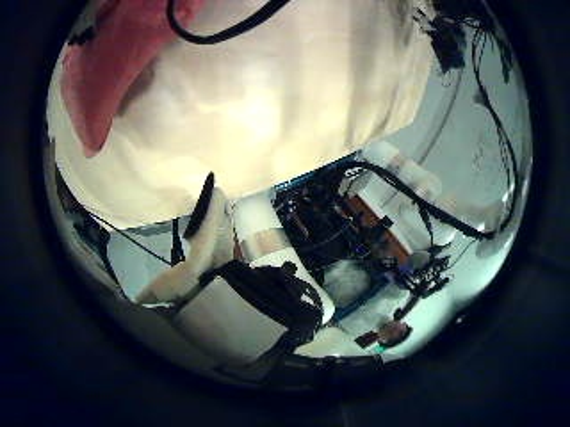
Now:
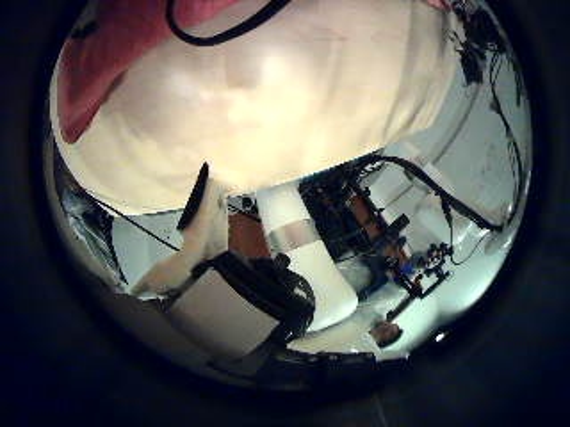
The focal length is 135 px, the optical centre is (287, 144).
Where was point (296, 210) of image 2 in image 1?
[267, 218]
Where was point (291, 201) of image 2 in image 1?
[261, 210]
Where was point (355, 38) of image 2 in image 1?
[290, 49]
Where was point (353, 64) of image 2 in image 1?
[294, 75]
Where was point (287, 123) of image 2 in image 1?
[238, 137]
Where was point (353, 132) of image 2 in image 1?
[314, 139]
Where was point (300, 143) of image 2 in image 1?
[256, 154]
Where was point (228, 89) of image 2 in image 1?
[179, 115]
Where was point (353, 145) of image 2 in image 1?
[318, 151]
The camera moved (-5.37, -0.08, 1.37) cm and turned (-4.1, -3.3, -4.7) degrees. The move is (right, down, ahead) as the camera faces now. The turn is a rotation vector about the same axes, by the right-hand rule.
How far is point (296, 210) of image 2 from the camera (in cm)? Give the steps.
Same point in image 1: (267, 218)
Lens distortion: too large to triangulate
Depth: about 23.0 cm
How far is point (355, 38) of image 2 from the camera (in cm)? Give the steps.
Same point in image 1: (290, 49)
Lens distortion: too large to triangulate
Depth: about 11.2 cm
